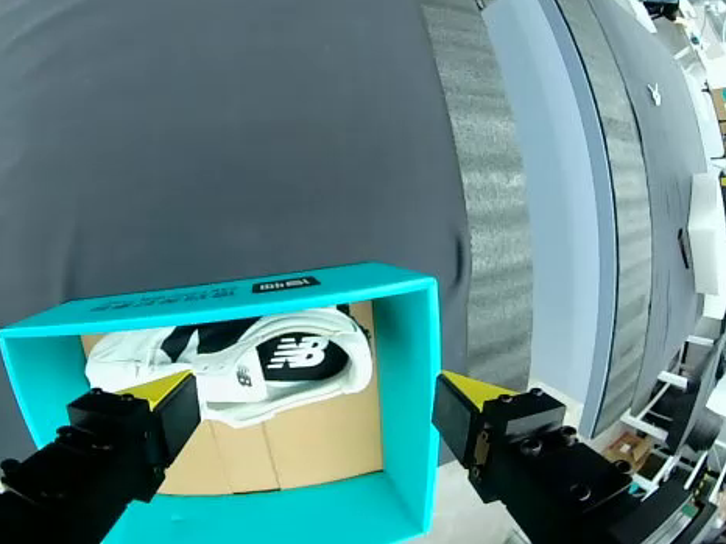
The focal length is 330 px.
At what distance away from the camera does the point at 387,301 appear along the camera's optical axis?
1.073ft

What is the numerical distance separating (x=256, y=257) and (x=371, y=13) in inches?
14.04

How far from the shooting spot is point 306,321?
27.0cm

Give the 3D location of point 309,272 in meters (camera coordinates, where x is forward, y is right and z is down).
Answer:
(0.344, -0.057, 0.000)

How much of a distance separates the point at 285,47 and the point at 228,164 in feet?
0.53

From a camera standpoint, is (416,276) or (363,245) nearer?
(416,276)

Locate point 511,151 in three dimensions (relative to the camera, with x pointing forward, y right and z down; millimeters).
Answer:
(427, 224, -170)

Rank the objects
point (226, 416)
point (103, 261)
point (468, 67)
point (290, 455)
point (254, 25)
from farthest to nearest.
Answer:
point (468, 67)
point (290, 455)
point (254, 25)
point (103, 261)
point (226, 416)

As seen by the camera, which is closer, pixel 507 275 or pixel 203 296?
pixel 203 296

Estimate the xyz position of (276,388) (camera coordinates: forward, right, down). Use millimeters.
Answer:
(289, -79, 111)

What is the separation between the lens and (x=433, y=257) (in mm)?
396

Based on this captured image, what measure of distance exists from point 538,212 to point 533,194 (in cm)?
5.0

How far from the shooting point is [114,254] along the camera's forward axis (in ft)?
0.93

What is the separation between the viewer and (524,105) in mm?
702

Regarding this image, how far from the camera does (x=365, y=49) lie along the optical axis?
0.34 metres

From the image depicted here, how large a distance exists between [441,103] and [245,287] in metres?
0.33

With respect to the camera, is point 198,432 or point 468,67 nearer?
point 198,432

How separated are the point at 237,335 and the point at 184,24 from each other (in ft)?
1.22

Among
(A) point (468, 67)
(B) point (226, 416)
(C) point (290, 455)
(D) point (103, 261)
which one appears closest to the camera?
(B) point (226, 416)

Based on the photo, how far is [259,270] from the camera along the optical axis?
0.34m

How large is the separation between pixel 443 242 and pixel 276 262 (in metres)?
0.20

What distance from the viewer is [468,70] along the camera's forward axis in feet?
1.29

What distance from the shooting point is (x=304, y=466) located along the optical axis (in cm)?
37.0
